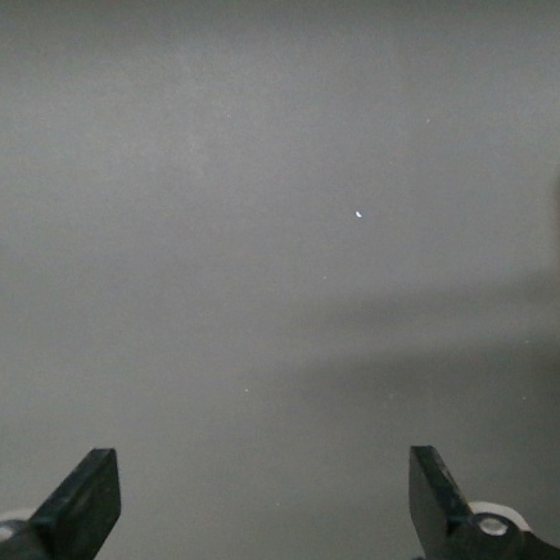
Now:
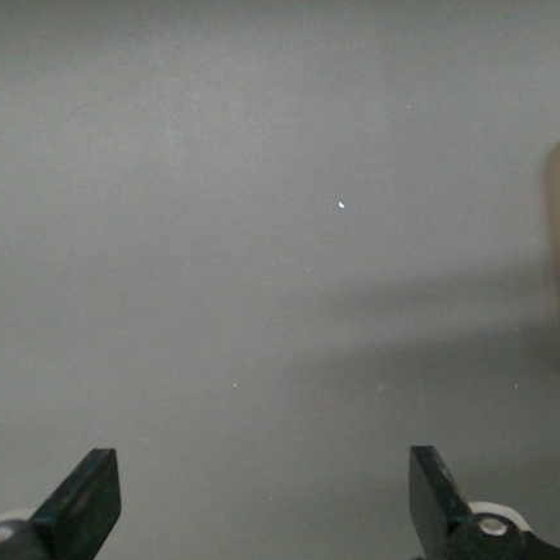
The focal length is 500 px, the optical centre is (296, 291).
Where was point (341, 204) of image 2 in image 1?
[358, 214]
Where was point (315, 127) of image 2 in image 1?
[336, 138]
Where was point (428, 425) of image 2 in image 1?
[437, 435]
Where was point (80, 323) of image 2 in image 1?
[94, 323]
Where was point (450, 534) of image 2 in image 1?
on the gripper
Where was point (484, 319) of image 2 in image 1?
[495, 331]
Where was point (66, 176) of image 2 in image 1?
[86, 177]
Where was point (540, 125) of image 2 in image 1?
[554, 143]
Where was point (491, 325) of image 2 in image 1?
[502, 337]
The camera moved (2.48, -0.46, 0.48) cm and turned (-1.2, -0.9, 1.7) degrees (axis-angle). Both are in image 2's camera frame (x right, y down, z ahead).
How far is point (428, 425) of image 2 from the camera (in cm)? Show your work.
In image 1: (437, 435)
Lens distortion: small
Corrected for the turn = (437, 435) rotated by (1.2, 0.9, -1.7) degrees = (449, 420)
Shift in x = 449 - 428 = 21 px
Pixels from centre = 449 - 296 = 153 px
Depth = (focal length × move right - pixels from centre × move ahead) / shift = (500 × 2.48 - 153 × 0.48) / 21 = (1240 - 73.44) / 21 = 1166.56 / 21 = 55.6 cm
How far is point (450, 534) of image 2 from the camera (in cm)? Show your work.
In image 1: it moves with the camera, so can't triangulate
Estimated depth ≈ 11.3 cm
